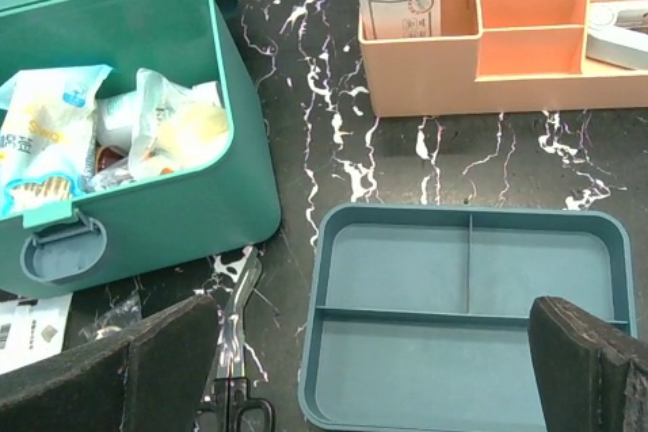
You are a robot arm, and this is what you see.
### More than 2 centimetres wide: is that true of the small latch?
yes

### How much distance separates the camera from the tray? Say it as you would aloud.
forty centimetres

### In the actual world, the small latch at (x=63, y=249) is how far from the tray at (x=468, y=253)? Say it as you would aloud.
twenty-six centimetres

